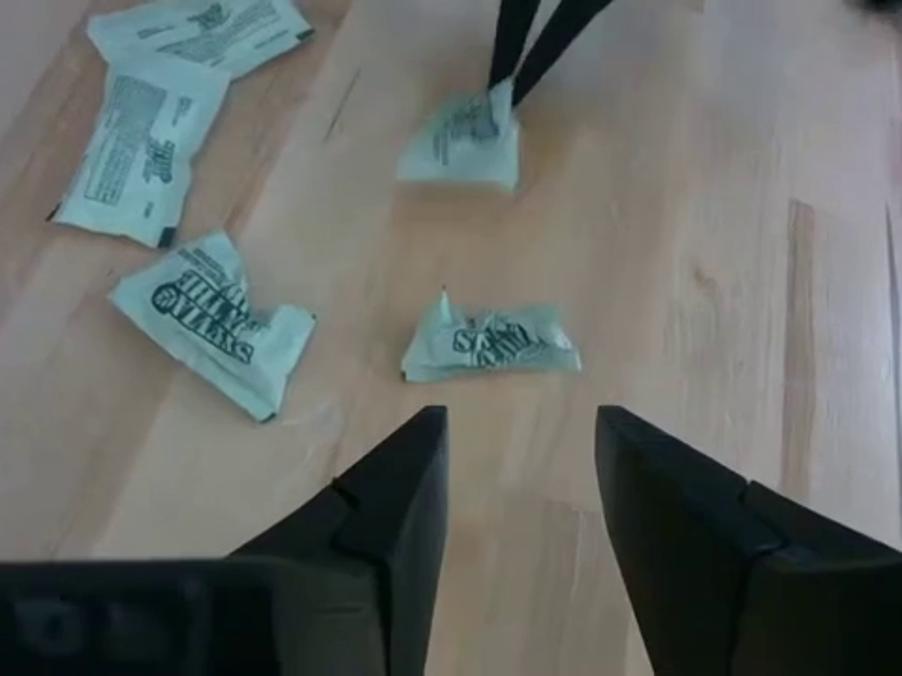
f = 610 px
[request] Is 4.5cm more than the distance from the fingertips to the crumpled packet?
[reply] no
